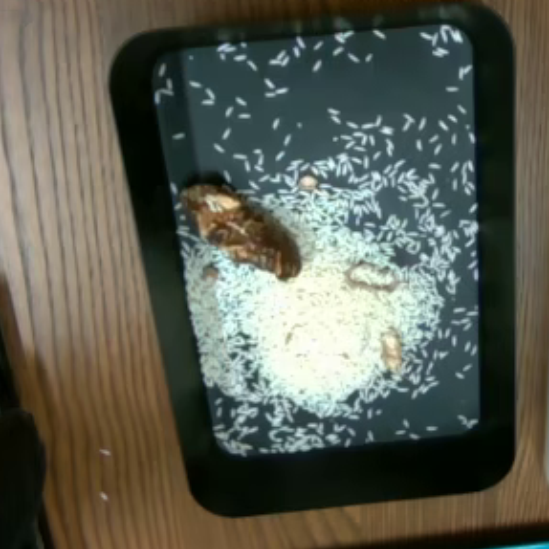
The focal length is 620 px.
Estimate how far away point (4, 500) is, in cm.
8.5
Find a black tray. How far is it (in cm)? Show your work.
Location: (448, 463)
Opposite edges: (306, 21), (351, 501)
Size in pixels = √((351 − 306)² + (501 − 21)²) = 482 px
Real size ≈ 28.4 cm
Depth = focal length × real size ÷ size in pixels = 620 × 28.4 ÷ 482 = 36.5 cm
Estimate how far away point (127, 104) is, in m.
0.312
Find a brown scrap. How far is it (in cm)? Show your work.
Location: (240, 230)
Opposite edges: (184, 191), (297, 270)
Size in pixels = √((297 − 184)² + (270 − 191)²) = 138 px
Real size ≈ 7.4 cm
Depth = focal length × real size ÷ size in pixels = 620 × 7.4 ÷ 138 = 33.2 cm
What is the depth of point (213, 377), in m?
0.370
